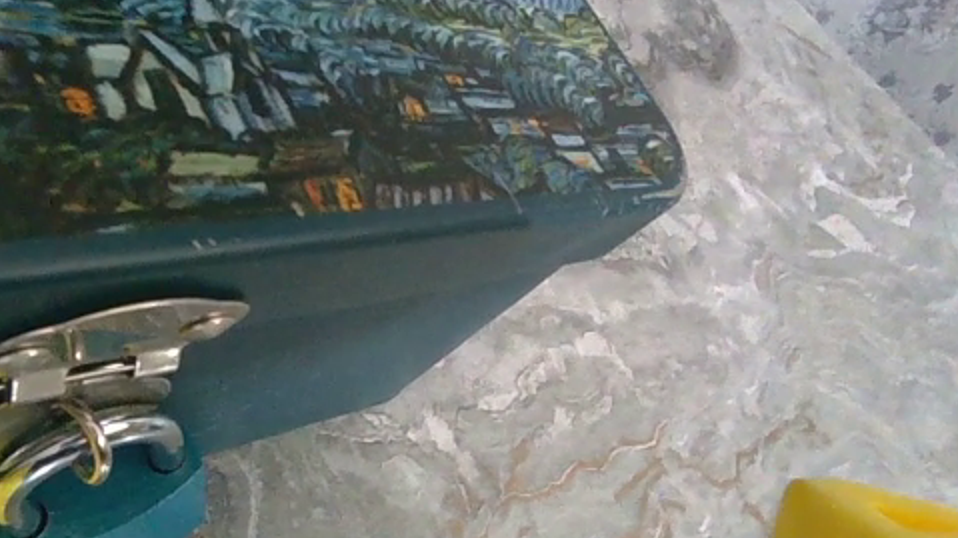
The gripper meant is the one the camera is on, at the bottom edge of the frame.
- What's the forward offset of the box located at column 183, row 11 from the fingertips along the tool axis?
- Around 0.8 cm.
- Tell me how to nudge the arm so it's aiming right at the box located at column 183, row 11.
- 1.9 cm left, 5.8 cm up.
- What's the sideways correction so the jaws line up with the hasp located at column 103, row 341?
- 2.4 cm left.
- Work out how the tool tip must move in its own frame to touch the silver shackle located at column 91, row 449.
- 3.0 cm left, 1.6 cm up, 0.5 cm back.
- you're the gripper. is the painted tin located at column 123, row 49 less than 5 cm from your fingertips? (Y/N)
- N.
